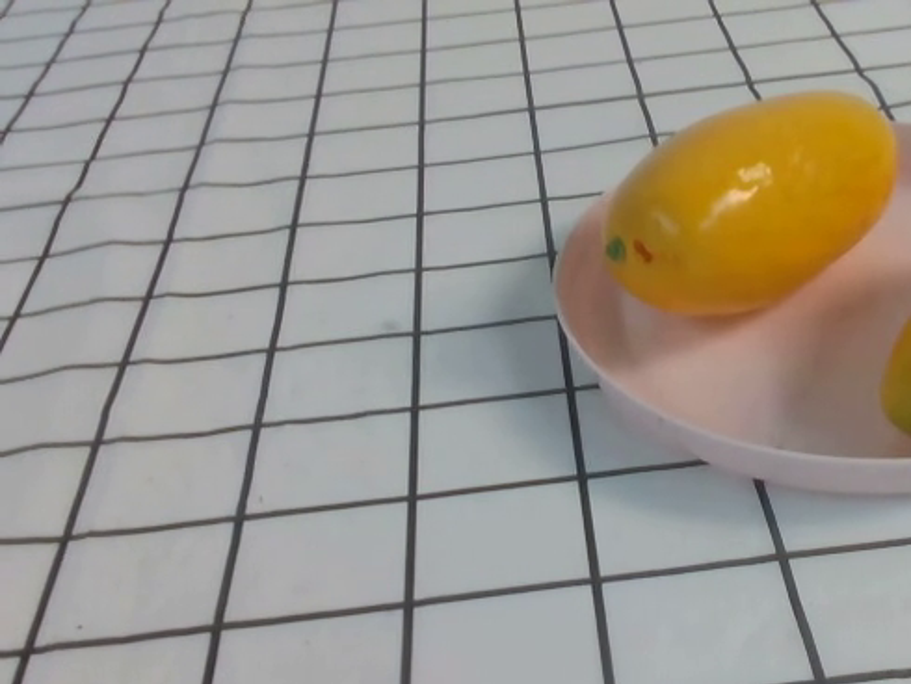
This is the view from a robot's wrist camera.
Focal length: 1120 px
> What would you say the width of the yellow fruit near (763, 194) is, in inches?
roughly 2.2 in
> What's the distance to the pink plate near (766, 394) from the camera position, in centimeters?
roughly 33.4 cm
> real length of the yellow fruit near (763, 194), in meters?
roughly 0.099 m
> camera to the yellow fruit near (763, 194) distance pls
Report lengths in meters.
roughly 0.318 m
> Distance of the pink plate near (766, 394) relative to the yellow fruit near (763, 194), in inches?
roughly 2.3 in
